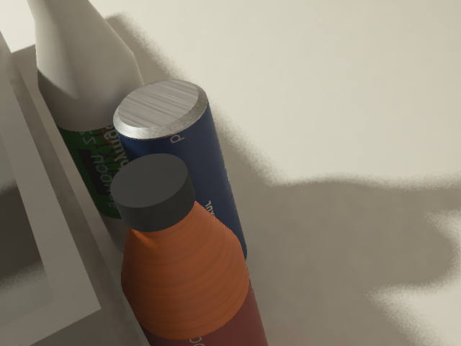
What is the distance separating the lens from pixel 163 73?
0.605m

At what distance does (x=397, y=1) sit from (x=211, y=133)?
395 millimetres

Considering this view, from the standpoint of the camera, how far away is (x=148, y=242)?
8.71 inches

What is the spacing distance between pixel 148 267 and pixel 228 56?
413mm

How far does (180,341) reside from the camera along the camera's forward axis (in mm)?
241

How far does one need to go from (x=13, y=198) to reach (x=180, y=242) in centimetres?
31.5

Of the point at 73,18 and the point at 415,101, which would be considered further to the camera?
the point at 415,101

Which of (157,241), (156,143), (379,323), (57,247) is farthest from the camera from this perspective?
(379,323)

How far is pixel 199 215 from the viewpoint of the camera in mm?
229

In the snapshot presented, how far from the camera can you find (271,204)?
0.430 m

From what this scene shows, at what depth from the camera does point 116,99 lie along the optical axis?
0.334 meters

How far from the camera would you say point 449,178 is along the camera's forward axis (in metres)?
0.415

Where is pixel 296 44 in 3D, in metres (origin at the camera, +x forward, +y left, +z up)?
(0.598, -0.068, 0.133)

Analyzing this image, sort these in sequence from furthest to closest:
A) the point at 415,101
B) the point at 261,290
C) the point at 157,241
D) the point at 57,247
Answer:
the point at 415,101 > the point at 261,290 > the point at 157,241 > the point at 57,247

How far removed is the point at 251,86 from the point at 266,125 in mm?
66

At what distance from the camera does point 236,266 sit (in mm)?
240

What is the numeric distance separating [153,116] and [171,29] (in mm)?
399

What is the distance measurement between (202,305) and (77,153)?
16.6 cm

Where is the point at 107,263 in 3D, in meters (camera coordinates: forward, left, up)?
(0.417, 0.089, -0.065)

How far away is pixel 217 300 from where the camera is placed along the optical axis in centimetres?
23.2

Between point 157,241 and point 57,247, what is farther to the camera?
point 157,241

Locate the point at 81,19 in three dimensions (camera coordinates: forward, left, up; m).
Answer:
(0.314, 0.081, 0.083)
